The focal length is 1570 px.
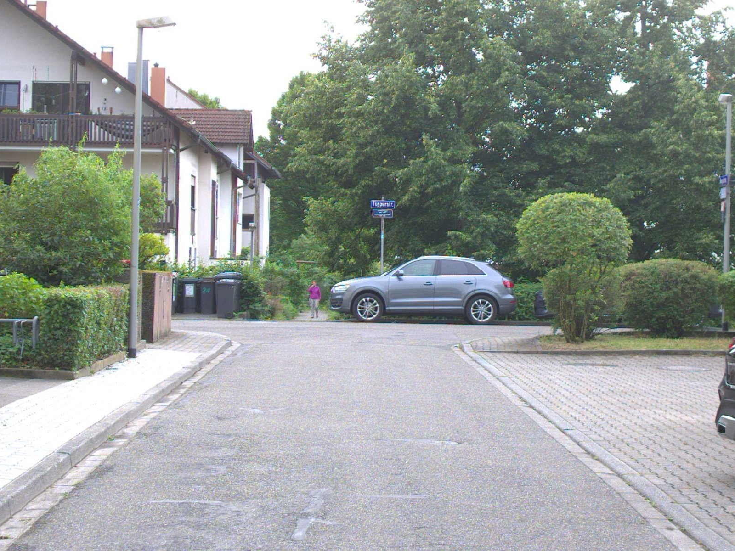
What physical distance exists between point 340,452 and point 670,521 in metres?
3.14

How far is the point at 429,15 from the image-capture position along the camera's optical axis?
130 ft

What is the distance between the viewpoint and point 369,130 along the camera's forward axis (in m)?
39.0

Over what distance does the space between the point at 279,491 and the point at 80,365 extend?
303 inches

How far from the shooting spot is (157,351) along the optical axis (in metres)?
22.5

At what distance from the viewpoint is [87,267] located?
21.2 meters

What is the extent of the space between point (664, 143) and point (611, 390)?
22.5 m

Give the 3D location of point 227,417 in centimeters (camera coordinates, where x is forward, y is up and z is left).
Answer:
(1460, -131, 130)

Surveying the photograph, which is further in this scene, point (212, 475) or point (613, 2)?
point (613, 2)

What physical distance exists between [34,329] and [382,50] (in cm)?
2451

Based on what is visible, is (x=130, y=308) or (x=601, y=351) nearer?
(x=130, y=308)

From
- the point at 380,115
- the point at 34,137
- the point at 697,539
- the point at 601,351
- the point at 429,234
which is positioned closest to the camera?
the point at 697,539

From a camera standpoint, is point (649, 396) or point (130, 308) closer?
point (649, 396)

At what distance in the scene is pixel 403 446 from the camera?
12.4 m

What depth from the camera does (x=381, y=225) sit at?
4426 centimetres

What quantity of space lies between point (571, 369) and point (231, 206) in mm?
52414

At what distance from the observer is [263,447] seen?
12133 mm

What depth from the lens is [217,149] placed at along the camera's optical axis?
62454mm

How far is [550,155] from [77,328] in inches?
1009

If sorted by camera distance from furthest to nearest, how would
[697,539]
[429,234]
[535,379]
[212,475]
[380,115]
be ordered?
1. [429,234]
2. [380,115]
3. [535,379]
4. [212,475]
5. [697,539]

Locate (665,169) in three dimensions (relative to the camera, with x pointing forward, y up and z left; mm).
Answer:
(39571, 2641, -7467)

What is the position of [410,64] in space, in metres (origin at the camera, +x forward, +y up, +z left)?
(40.06, 5.33, -1.10)

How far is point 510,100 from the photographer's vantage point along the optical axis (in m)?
39.7
